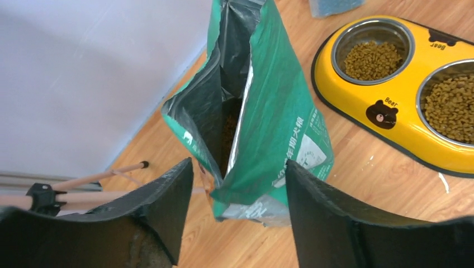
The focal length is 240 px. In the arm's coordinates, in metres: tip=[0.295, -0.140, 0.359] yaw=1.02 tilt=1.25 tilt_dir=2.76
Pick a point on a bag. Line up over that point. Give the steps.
Bag: at (274, 129)
Where the gripper would land: (245, 166)
Error right in the image ≈ 0.014 m
Error up in the image ≈ 0.030 m
Image right, in the arm's axes = (cos(yaw), sin(yaw)) = (cos(1.02), sin(1.02)) = (0.523, 0.852)
Image up, in the arm's axes = (-sin(yaw), cos(yaw)) = (-0.852, 0.523)
Move = error right * image right + error up * image up = 0.014 * (0.523, 0.852) + 0.030 * (-0.852, 0.523) = (-0.018, 0.028) m
New position = tip + move = (0.295, -0.140) + (-0.018, 0.028) = (0.277, -0.112) m
Distance to move = sqrt((-0.018)^2 + 0.028^2) = 0.033 m
Lined up before the move (within 0.02 m)? 0.033 >= 0.02, so no
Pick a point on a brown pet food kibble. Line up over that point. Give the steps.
Brown pet food kibble: at (372, 61)
Where the gripper would land: (245, 166)
Error right in the image ≈ 0.117 m
Error up in the image ≈ 0.245 m
Image right, in the arm's axes = (cos(yaw), sin(yaw)) = (cos(1.02), sin(1.02)) = (0.523, 0.852)
Image up, in the arm's axes = (-sin(yaw), cos(yaw)) = (-0.852, 0.523)
Move = error right * image right + error up * image up = 0.117 * (0.523, 0.852) + 0.245 * (-0.852, 0.523) = (-0.148, 0.228) m
New position = tip + move = (0.295, -0.140) + (-0.148, 0.228) = (0.147, 0.088) m
Distance to move = sqrt((-0.148)^2 + 0.228^2) = 0.272 m
Lined up before the move (within 0.02 m)? 0.272 >= 0.02, so no
